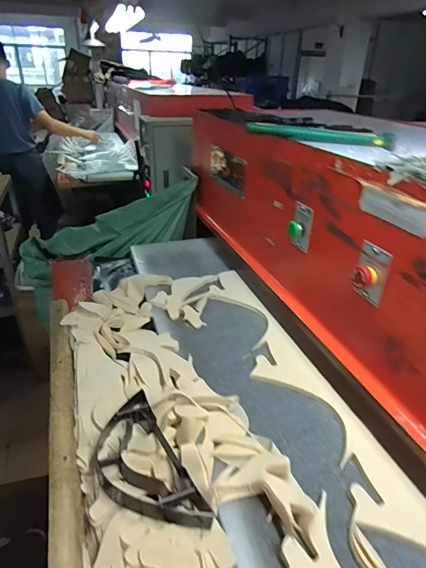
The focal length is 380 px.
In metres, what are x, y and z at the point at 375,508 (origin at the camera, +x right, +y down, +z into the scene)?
(0.226, 0.312, 0.528)

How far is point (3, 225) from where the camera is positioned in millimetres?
2138

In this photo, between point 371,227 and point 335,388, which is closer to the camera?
point 371,227

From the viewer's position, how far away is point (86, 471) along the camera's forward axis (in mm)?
572

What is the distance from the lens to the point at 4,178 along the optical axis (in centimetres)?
209.8

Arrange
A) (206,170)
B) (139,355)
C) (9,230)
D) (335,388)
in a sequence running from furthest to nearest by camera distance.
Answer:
(9,230) > (206,170) > (139,355) > (335,388)

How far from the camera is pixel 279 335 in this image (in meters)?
0.872

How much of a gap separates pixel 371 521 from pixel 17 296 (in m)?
1.937

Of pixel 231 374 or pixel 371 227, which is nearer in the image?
pixel 371 227

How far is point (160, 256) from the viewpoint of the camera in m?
1.250

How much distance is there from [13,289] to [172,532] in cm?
182.0

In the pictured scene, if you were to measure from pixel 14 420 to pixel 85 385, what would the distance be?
140.6 cm

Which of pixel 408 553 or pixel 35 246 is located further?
pixel 35 246

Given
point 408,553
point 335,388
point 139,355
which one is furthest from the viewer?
point 139,355

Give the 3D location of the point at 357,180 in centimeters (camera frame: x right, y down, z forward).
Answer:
(23.0, -16.4, 60.4)

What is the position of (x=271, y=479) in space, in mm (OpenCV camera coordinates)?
(82, 273, 531)

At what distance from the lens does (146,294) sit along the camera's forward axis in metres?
1.046

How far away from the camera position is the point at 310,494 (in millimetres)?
556

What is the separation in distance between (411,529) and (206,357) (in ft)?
1.477

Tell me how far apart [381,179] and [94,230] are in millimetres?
1105

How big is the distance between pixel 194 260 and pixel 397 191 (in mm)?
761

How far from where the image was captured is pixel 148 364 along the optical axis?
31.08 inches

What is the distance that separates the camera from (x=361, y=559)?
1.561ft
